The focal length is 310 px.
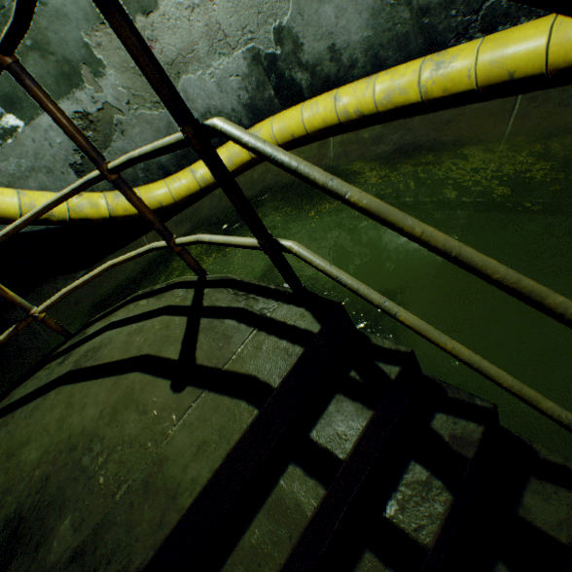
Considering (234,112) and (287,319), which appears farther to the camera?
(234,112)

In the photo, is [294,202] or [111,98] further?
[111,98]

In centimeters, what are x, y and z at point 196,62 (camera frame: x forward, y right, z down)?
(396, -117, -290)

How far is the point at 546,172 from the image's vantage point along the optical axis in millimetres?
2284

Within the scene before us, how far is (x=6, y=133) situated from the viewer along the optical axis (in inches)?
152

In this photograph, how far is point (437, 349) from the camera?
1.94 m

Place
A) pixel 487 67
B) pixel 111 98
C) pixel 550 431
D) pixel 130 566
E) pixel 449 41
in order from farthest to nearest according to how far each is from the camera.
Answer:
pixel 111 98, pixel 449 41, pixel 487 67, pixel 550 431, pixel 130 566

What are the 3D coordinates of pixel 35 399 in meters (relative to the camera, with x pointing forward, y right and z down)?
(1.79, -1.46, 0.66)

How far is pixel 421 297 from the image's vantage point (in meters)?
2.24

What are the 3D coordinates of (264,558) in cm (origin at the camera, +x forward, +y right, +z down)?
(91, -6, 78)

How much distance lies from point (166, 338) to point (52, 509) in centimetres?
76

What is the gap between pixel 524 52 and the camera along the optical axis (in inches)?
93.7

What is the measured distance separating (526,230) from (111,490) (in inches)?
110

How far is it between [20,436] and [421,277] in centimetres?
265

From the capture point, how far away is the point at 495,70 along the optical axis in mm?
2557

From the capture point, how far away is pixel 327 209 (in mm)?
3410

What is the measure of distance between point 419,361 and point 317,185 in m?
1.58

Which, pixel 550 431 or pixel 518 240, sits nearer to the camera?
pixel 550 431

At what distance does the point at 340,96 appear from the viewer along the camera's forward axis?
11.5 ft

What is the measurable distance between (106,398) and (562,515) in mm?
1754

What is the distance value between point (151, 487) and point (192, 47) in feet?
15.4

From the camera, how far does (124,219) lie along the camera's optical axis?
4402 mm

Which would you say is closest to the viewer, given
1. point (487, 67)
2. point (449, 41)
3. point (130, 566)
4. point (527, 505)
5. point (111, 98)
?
point (130, 566)
